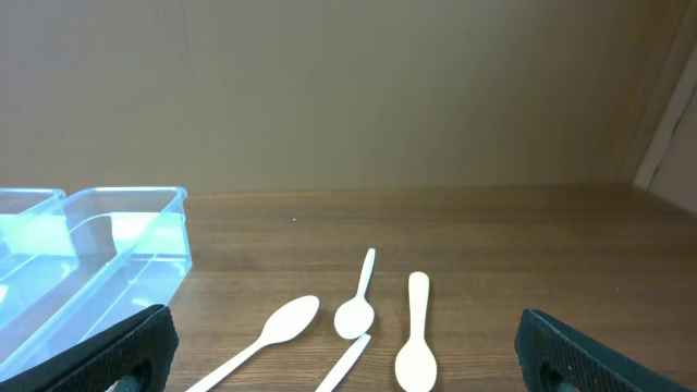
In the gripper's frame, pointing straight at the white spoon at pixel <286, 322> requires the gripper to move down.
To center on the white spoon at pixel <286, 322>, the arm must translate left.
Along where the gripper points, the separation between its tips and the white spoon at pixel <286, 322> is 7.4 in.
